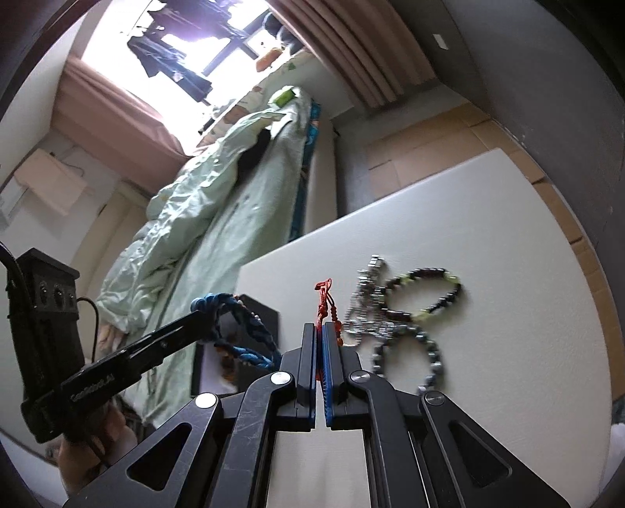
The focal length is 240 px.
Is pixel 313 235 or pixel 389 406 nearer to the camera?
pixel 389 406

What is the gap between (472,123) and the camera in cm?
77.4

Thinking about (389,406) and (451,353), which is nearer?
(389,406)

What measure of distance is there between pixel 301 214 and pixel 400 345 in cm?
58.9

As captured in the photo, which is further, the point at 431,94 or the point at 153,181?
the point at 153,181

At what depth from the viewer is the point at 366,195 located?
100.8 cm

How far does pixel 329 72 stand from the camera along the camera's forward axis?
116.6 centimetres

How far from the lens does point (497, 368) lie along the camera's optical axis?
12.2cm

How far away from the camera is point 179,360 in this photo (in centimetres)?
42.4

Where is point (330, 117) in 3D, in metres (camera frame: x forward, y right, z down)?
(1.458, 0.105, -1.075)

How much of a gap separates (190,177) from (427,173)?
116.9 cm

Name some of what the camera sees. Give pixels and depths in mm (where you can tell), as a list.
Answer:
- red cord bracelet (323,301)
- grey bead bracelet (410,352)
- box (266,313): 279 mm
- silver chain (369,289)
- blue bracelet (238,332)

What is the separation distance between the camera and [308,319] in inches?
10.38

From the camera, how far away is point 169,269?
81.7 cm

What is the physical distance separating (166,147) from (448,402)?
2.118 metres

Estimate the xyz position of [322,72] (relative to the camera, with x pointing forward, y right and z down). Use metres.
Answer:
(1.172, 0.043, -1.269)

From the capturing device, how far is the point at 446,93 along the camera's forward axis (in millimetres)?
983

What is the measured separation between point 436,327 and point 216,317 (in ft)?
0.557
